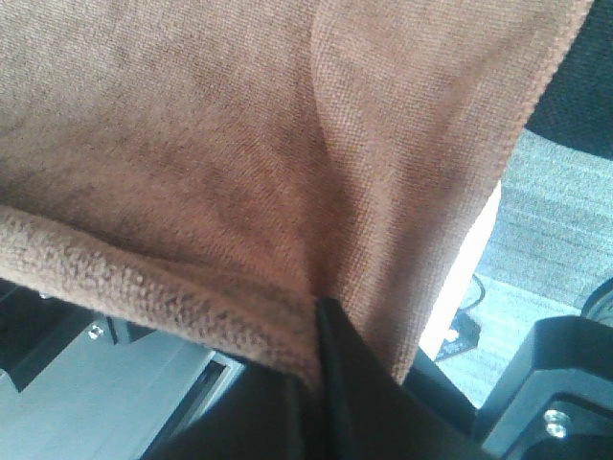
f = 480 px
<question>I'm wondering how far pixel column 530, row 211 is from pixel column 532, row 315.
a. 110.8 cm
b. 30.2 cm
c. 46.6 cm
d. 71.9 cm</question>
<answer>b</answer>
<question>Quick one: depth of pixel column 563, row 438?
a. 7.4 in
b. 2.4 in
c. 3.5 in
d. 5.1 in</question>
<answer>a</answer>
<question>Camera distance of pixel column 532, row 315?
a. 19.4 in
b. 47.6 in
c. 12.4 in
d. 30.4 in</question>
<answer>b</answer>
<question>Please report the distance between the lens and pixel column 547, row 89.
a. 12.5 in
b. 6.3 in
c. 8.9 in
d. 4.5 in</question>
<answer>b</answer>
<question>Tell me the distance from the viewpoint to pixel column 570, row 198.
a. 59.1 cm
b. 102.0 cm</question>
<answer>b</answer>
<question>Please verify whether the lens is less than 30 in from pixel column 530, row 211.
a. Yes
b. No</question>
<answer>b</answer>
